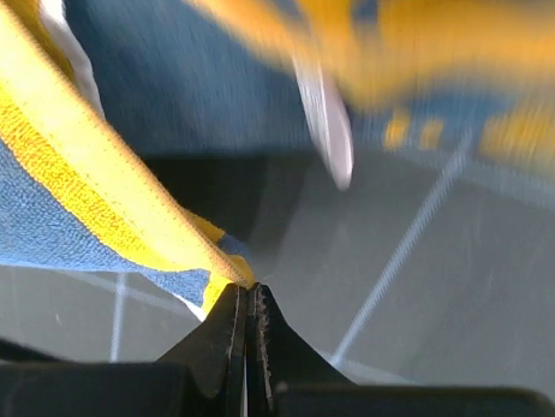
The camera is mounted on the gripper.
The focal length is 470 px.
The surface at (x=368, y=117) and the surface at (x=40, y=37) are 96 millimeters apart.
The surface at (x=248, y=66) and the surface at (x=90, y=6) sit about 46 millimeters from each other.
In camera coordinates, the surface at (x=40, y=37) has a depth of 124 millimeters.
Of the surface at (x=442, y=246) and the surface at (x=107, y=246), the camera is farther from the surface at (x=442, y=246).
